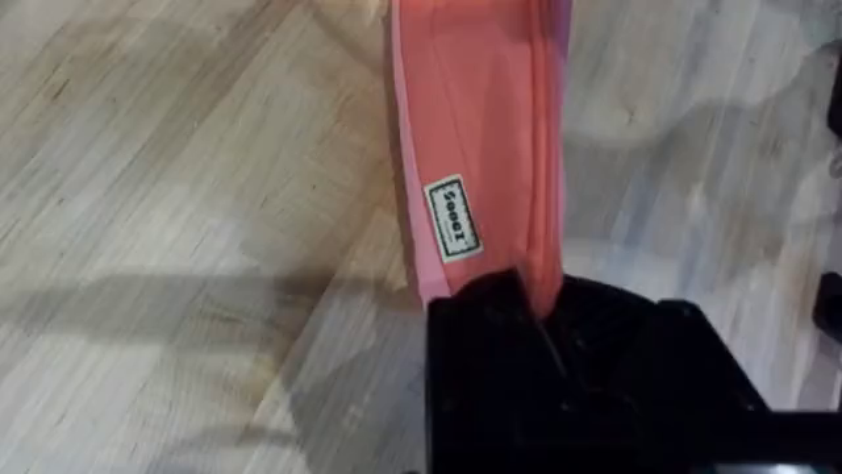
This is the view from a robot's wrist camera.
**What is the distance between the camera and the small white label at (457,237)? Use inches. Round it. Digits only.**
8

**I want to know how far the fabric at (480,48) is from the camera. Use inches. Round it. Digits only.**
8

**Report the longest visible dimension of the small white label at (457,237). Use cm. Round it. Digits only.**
4

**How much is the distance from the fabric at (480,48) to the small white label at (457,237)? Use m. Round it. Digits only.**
0.08

